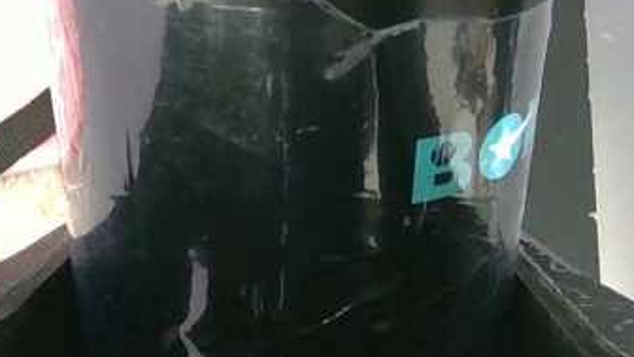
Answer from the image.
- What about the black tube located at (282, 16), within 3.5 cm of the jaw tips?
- no
